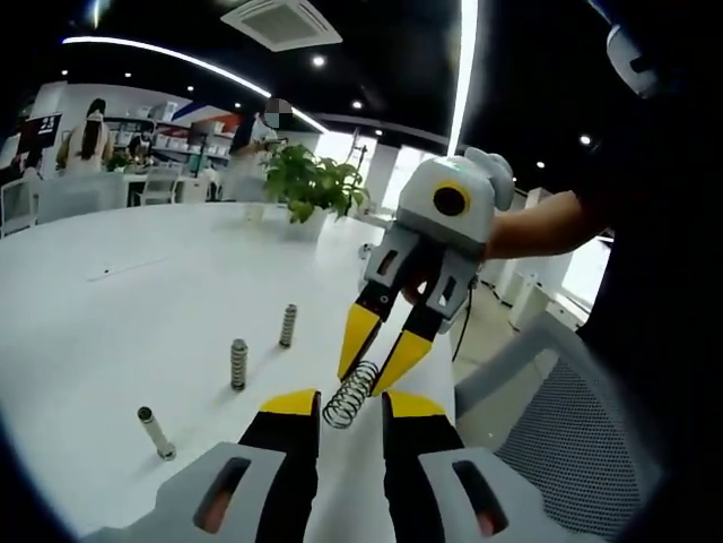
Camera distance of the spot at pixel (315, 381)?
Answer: Roughly 24.2 cm
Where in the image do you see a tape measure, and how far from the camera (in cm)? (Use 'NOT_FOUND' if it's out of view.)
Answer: NOT_FOUND
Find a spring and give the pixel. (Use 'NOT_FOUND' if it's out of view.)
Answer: (347, 397)
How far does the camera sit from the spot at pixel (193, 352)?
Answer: Roughly 21.2 cm
